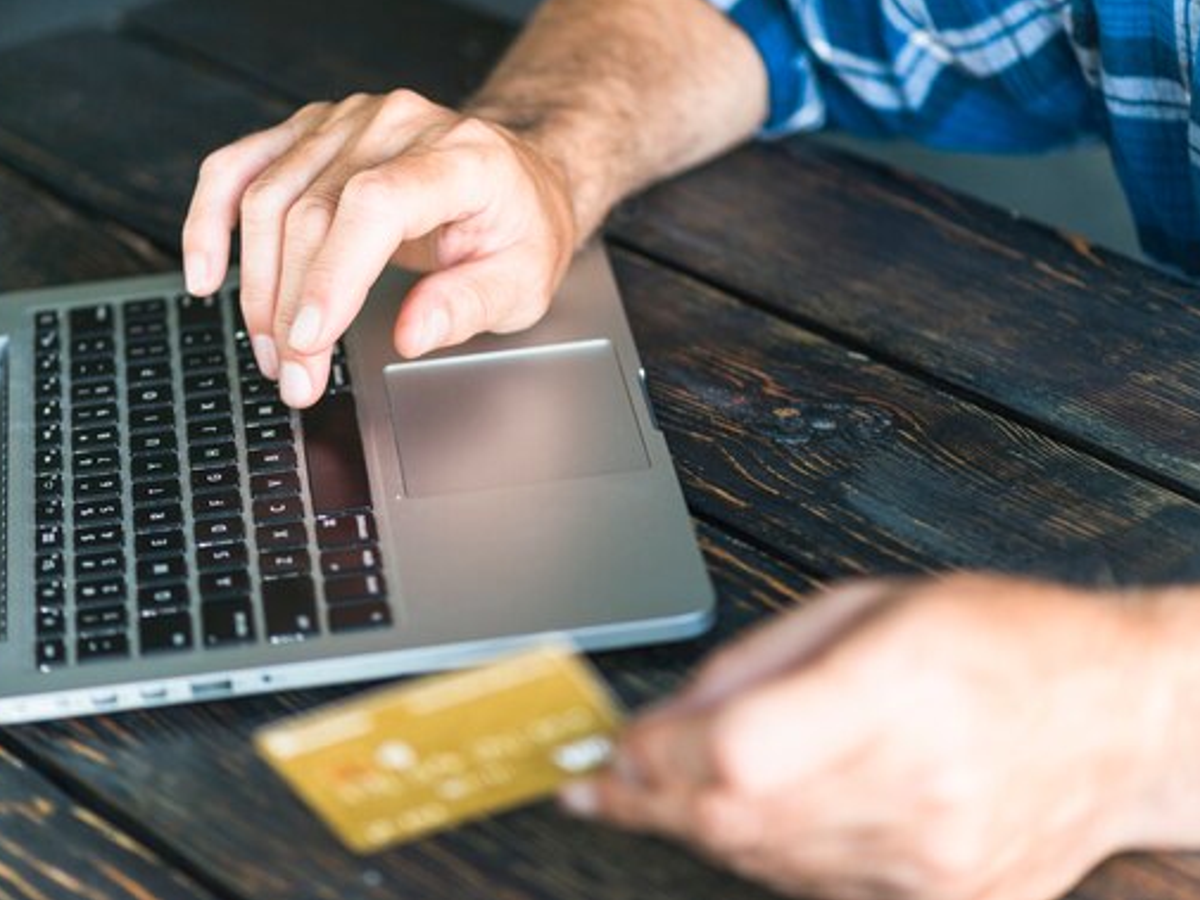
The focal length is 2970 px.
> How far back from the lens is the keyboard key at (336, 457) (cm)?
97.6cm
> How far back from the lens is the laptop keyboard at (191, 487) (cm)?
96.4cm
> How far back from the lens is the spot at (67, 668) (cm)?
89.4cm
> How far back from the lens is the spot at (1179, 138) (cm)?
117.3cm
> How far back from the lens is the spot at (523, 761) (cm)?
80.7cm
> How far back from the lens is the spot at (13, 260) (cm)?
114.8cm
